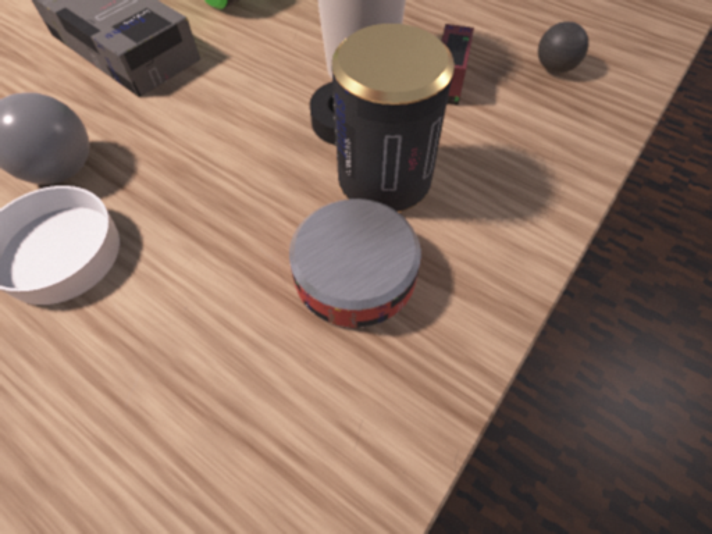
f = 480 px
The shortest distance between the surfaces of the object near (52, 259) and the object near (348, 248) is 12.8 centimetres.
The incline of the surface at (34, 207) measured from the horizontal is 84 degrees.
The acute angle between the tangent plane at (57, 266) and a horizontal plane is 0 degrees.
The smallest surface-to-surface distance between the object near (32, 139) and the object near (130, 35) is 6.3 centimetres.
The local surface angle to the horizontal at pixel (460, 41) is 0 degrees.
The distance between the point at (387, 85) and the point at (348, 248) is 10.0 centimetres.
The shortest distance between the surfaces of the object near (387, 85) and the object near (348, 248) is 1.1 centimetres.
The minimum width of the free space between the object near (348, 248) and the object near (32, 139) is 18.2 centimetres.
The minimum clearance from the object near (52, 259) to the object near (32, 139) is 0.9 centimetres.
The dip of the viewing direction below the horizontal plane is 59 degrees.
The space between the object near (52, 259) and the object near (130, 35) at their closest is 12.5 centimetres.
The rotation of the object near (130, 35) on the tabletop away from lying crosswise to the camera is 40 degrees.
